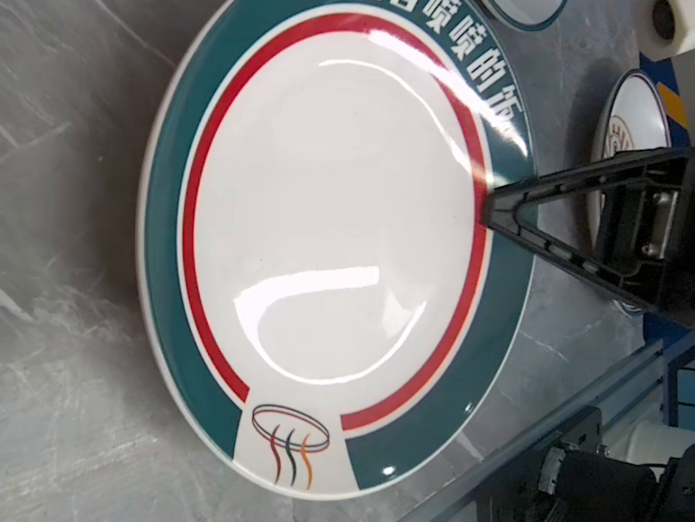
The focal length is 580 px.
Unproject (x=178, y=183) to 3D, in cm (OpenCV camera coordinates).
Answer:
(-5.5, -2.4, 17.9)

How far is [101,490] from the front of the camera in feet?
0.637

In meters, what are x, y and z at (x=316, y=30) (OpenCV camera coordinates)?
(-0.014, -0.081, 0.222)

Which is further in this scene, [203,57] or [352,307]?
[352,307]

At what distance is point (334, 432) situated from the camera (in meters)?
0.248

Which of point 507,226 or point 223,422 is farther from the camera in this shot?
point 507,226

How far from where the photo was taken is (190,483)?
8.85 inches

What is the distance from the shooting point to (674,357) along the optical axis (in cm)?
72.7

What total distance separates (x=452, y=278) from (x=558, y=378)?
26.0cm

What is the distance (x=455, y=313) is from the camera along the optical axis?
0.959ft

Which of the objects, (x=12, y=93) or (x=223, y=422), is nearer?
(x=12, y=93)

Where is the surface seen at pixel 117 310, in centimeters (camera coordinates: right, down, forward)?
(-8.4, 1.7, 19.8)

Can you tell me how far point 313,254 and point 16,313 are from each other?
0.122 m

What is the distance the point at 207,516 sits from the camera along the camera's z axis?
0.232 m

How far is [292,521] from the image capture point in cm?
27.2

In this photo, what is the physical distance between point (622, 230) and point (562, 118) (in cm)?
23.2

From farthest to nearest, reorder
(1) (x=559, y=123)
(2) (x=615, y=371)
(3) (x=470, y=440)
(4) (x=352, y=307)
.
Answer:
(2) (x=615, y=371), (1) (x=559, y=123), (3) (x=470, y=440), (4) (x=352, y=307)

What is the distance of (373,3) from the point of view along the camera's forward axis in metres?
0.233

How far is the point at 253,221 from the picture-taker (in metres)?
0.227

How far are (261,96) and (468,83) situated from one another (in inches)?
4.03

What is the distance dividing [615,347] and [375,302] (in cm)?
41.5

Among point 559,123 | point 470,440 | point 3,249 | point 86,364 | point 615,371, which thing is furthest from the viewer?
point 615,371

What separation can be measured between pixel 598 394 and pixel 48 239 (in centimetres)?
52.2
